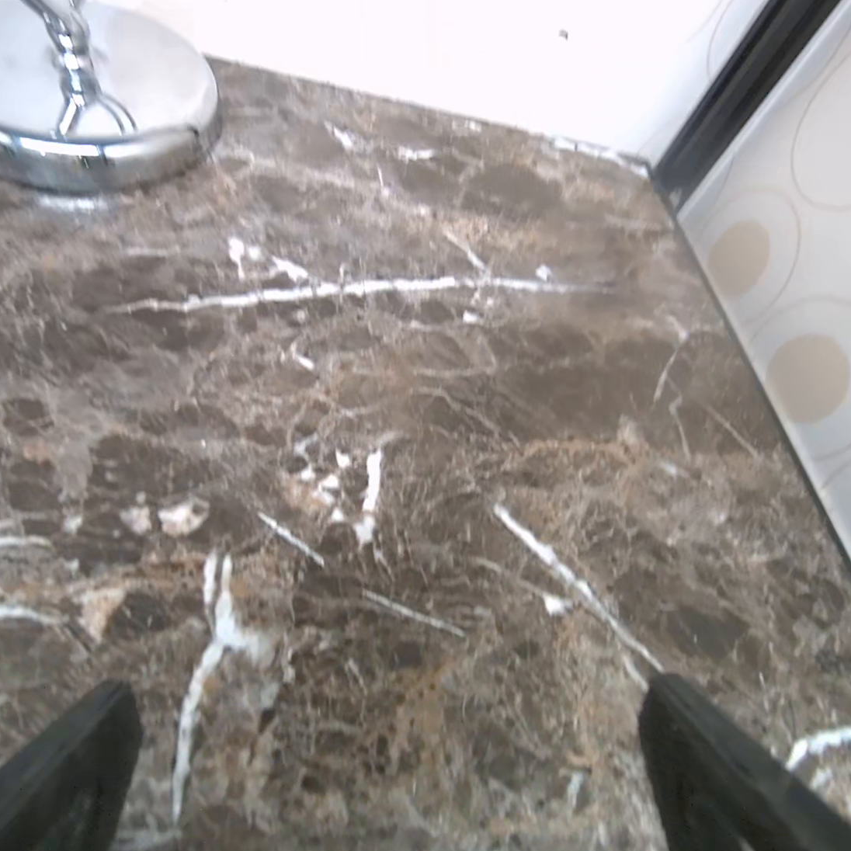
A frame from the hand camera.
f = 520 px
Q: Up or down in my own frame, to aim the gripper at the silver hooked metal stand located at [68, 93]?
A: Up
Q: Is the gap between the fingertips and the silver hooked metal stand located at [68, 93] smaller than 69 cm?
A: Yes
